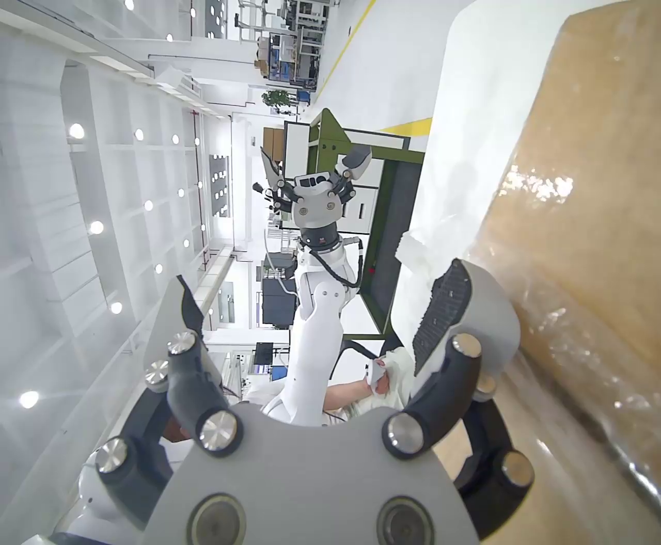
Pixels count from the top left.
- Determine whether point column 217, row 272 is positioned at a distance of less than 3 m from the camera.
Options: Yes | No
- No
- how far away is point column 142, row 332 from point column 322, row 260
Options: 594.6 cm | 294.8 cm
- 594.6 cm
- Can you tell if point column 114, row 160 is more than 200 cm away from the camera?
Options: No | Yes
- Yes
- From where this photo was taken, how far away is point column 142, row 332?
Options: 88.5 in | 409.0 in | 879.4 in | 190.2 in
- 190.2 in
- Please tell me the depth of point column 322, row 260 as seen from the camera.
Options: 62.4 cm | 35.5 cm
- 35.5 cm
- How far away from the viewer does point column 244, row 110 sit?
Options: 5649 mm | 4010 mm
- 5649 mm
